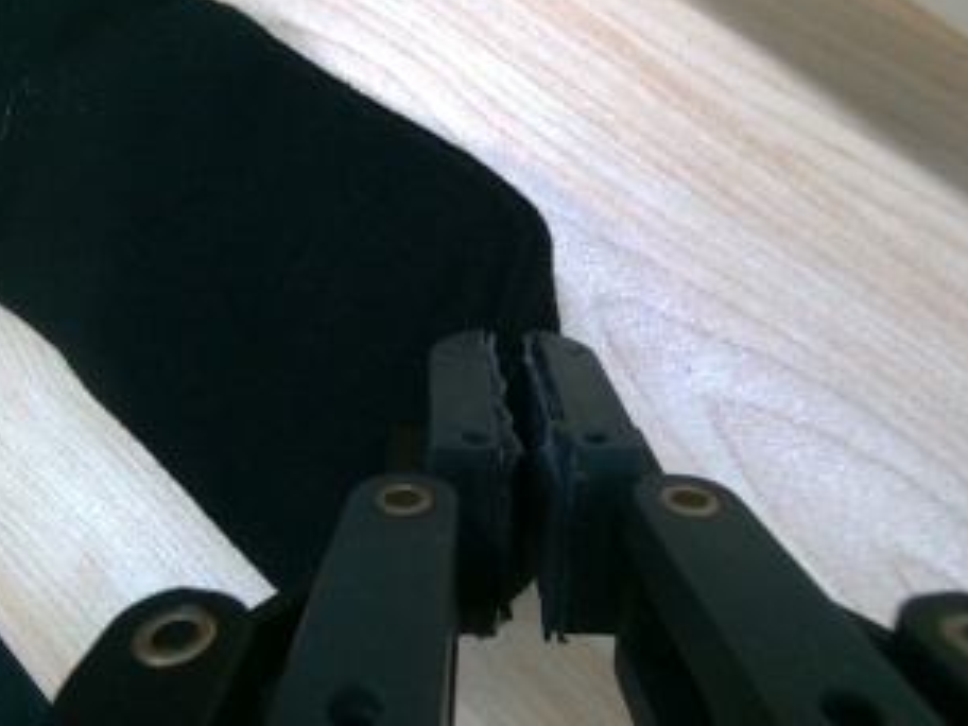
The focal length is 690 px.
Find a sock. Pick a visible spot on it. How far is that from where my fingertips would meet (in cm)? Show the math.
Where the fingertips would meet: pixel (502, 383), depth ≈ 11.2 cm
Sock: pixel (240, 240), depth ≈ 13.9 cm
Ahead = object depth - fingertip depth = 13.9 - 11.2 = 2.7 cm
Right of the fingertips ≈ -5.1 cm
Down from the fingertips ≈ -2.7 cm
Straight-line distance = sqrt(ahead^2 + right^2 + down^2) = sqrt(2.7^2 + (-5.1)^2 + (-2.7)^2) = 6.4 cm
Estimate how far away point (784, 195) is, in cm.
13.1
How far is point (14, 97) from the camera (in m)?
0.154
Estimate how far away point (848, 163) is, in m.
0.130
